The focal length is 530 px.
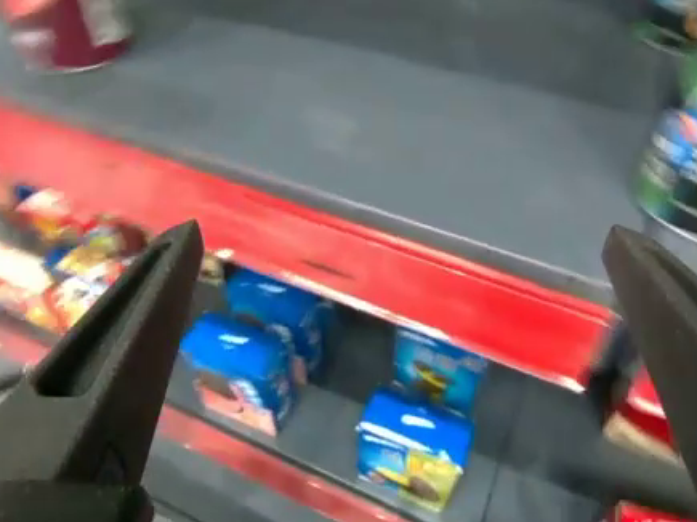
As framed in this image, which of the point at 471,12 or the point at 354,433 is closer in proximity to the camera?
the point at 471,12

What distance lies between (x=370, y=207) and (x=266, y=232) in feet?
0.18

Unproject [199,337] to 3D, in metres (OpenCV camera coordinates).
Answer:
(-0.154, 0.079, 0.551)

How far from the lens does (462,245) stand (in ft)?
0.77

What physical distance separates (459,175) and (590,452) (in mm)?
461

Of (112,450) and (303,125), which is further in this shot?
(303,125)

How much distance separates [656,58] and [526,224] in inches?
7.59

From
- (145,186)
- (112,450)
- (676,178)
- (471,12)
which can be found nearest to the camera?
(112,450)

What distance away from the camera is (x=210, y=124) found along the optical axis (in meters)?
0.30

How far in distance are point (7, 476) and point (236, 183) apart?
0.22 meters

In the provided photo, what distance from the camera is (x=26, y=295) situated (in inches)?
25.96

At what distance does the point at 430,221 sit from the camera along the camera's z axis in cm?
24.3

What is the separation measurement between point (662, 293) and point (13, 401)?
0.11 meters

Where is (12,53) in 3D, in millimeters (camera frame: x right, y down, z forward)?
(-226, -140, 357)

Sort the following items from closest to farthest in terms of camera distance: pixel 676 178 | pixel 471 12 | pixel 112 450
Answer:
pixel 112 450, pixel 676 178, pixel 471 12

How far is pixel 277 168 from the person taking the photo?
0.891 ft

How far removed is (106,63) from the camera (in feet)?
1.13

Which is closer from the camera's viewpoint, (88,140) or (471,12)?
(88,140)

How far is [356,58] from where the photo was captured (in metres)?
0.34

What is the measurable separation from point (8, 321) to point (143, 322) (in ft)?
2.44

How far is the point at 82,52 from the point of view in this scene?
0.33m

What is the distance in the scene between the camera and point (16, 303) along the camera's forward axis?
2.243ft

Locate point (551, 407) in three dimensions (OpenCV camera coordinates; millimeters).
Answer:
(243, 175, 612)
